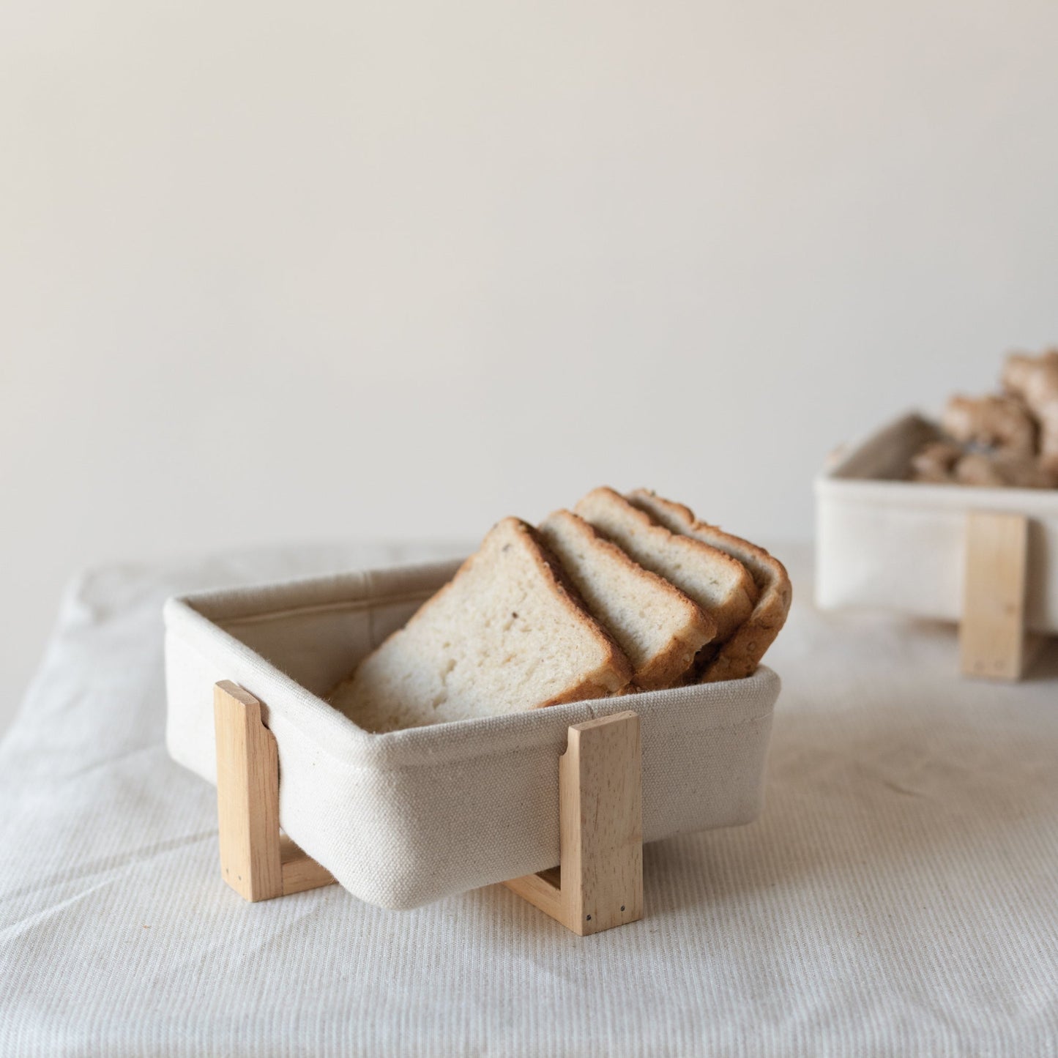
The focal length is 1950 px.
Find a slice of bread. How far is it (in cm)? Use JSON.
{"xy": [487, 646], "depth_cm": 85.9}
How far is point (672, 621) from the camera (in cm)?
80.6
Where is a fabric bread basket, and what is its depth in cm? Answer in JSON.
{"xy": [435, 769], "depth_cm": 73.6}
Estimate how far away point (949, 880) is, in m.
0.836
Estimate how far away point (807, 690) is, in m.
1.071
